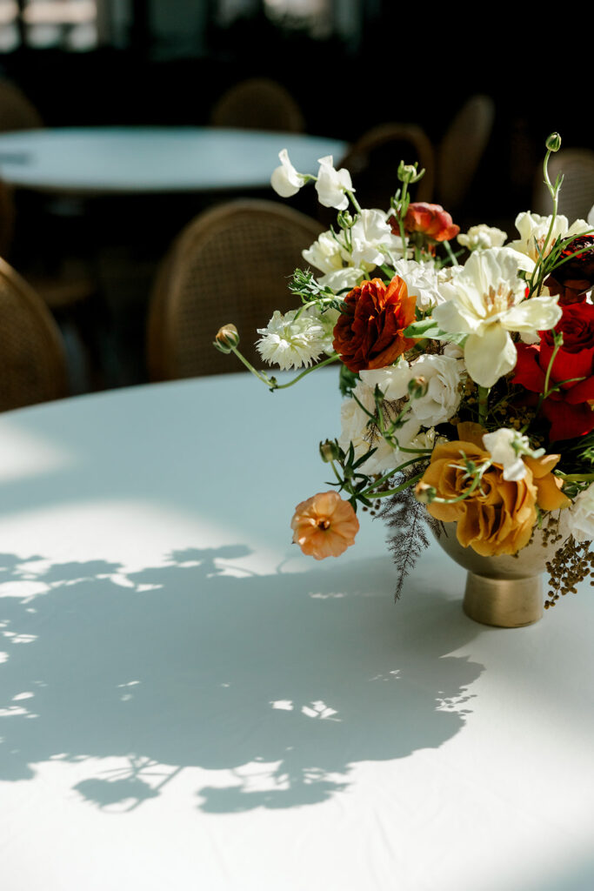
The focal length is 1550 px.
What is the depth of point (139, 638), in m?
1.738
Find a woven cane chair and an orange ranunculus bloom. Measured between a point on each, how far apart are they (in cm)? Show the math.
Woven cane chair: at (223, 285), depth: about 305.6 cm
Orange ranunculus bloom: at (491, 499), depth: about 147.3 cm
Difference across the image: about 49.1 cm
Depth difference = 305.6 - 147.3 = 158.3 cm
Straight-line distance = sqrt(difference across the image^2 + depth difference^2) = sqrt(49.1^2 + 158.3^2) = 165.7 cm
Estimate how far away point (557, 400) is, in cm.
153.1
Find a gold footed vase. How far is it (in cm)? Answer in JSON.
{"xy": [502, 581], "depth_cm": 172.3}
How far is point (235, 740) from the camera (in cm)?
156.0
